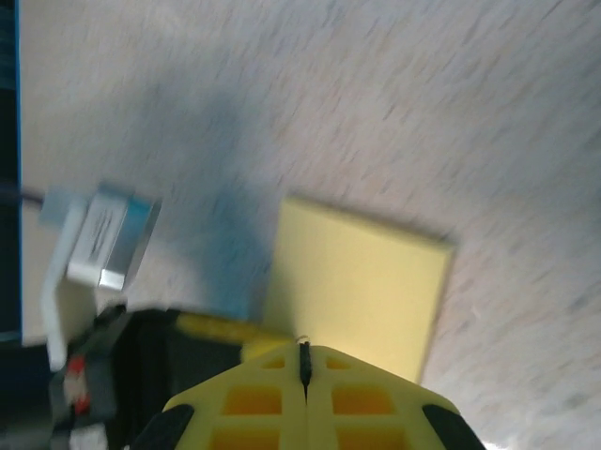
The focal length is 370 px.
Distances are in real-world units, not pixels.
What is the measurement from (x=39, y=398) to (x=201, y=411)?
5.27 inches

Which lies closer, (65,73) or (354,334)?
(354,334)

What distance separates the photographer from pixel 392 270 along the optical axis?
16.1 cm

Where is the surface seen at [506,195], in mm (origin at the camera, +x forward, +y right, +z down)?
(131, 73, -12)

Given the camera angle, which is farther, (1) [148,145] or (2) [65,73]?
(2) [65,73]

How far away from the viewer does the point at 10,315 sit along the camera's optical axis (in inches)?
23.42

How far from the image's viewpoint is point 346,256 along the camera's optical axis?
177mm

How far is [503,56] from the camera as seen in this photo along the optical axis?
0.13m

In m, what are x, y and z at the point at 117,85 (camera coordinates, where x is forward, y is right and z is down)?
(0.337, -0.170, -0.132)

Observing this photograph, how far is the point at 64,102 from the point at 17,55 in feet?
0.81

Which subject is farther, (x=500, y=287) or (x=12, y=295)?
(x=12, y=295)

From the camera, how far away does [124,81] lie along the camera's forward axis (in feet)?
1.07

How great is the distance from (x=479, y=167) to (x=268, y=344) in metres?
0.12

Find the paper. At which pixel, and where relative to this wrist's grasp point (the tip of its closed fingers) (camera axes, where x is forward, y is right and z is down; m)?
[362,281], offset (0.078, 0.027, -0.010)

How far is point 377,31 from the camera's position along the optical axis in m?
0.16

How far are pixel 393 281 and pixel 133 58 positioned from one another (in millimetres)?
295

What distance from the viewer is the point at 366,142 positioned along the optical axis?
168 millimetres

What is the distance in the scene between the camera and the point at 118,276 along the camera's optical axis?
156mm
